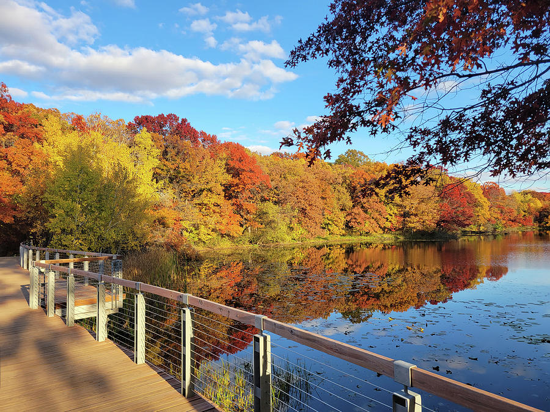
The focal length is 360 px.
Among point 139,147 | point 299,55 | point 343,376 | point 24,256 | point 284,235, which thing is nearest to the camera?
point 299,55

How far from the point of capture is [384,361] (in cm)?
192

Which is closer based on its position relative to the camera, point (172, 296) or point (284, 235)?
point (172, 296)

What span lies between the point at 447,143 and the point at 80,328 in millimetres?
6579

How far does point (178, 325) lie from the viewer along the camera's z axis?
9.46 m

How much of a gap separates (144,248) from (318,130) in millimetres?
18788

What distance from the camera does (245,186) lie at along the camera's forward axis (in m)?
32.5

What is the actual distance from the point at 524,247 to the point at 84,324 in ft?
118

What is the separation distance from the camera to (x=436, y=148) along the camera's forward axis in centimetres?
454

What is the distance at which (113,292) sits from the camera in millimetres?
7805

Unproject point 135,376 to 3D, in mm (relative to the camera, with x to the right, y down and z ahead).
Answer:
(-1664, 2039, 4305)

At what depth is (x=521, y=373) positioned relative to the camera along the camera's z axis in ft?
22.5

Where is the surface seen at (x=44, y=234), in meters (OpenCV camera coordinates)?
(-14.50, 1.81, 22.70)

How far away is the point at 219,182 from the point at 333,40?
25791mm

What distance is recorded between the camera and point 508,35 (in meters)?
4.04

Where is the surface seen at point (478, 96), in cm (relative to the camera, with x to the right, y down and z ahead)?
(242, -131, 430)

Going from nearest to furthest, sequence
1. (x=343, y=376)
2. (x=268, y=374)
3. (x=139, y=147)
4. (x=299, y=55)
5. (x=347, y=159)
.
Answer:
(x=268, y=374) → (x=299, y=55) → (x=343, y=376) → (x=139, y=147) → (x=347, y=159)

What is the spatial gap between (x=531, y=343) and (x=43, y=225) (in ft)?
70.0

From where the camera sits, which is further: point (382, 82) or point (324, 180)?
point (324, 180)

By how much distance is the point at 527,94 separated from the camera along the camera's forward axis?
13.5 ft

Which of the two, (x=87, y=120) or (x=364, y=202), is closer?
(x=87, y=120)

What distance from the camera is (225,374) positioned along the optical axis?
18.6 feet

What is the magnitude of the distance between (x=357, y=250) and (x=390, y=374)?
30.7m
